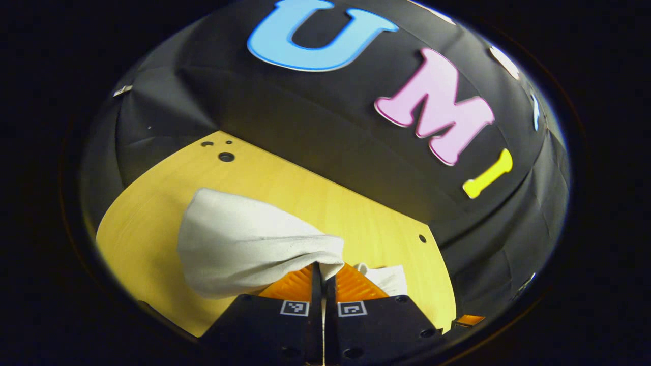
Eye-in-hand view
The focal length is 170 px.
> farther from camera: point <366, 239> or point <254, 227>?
Point <366, 239>.
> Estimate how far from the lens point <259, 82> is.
33.1 cm.
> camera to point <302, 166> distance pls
59.1 cm.
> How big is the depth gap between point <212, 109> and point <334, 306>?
36.4 cm.
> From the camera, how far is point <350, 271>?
10.5 cm.
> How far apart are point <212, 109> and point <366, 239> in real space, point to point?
73.9 cm.
